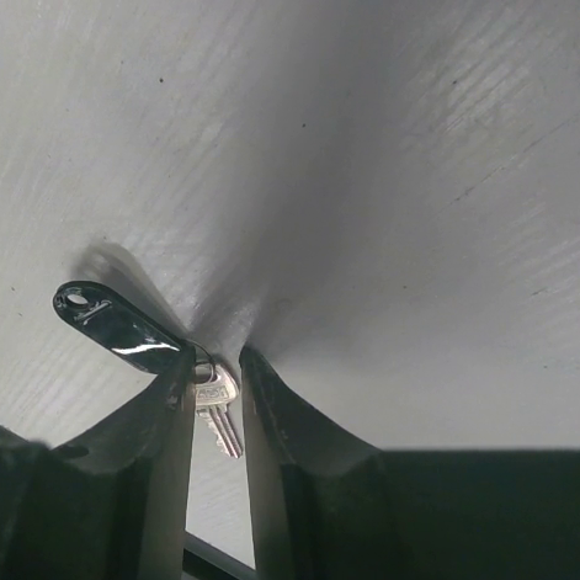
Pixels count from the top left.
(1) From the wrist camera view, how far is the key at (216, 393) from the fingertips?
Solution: 1.7 cm
